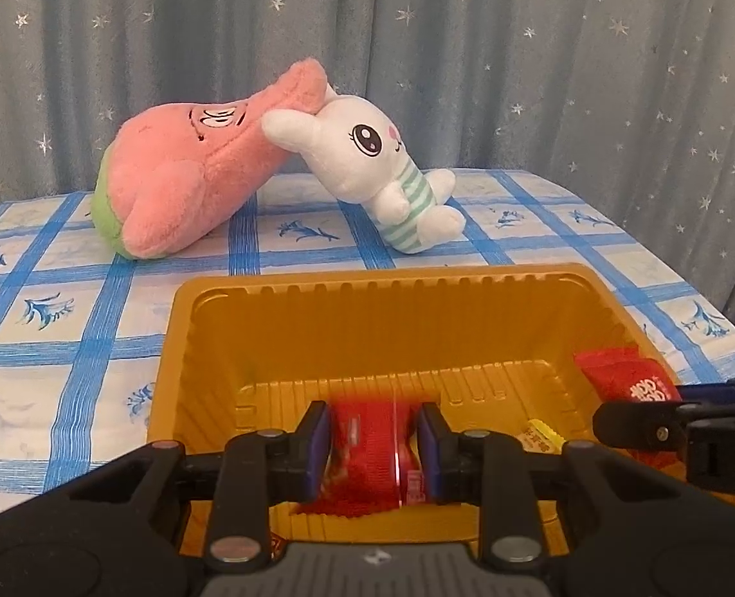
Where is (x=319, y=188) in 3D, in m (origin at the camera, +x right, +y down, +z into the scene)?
(-0.058, -0.131, 0.562)

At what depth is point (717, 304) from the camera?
97.6 cm

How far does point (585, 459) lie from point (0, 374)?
1.190 feet

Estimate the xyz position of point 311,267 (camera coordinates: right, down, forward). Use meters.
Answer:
(-0.049, -0.028, 0.418)

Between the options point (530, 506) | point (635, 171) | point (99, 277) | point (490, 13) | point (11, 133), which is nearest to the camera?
point (530, 506)

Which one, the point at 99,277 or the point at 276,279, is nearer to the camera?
the point at 276,279

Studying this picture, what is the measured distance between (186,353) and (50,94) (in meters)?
0.507

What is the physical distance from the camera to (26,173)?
1.731 ft

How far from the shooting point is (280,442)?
3.97 inches

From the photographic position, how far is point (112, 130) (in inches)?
21.52

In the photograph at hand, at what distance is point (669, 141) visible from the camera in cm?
82.1

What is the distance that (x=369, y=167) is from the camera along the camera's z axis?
372 mm

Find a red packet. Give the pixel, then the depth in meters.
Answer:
(367, 458), 0.136 meters

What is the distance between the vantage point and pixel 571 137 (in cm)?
72.8

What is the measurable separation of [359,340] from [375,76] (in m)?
0.446

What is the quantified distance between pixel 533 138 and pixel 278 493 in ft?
2.470

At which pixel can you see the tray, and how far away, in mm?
[209,339], 261 mm

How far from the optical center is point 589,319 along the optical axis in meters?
0.290

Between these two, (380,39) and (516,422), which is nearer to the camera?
(516,422)
